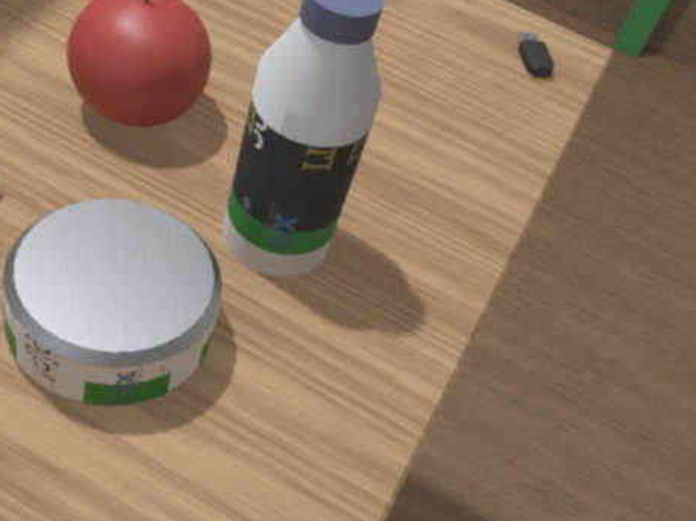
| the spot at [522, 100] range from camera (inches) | 22.7 |
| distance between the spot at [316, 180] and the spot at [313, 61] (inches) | 2.1 |
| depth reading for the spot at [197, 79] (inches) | 18.0 |
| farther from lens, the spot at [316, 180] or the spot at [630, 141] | spot at [630, 141] |
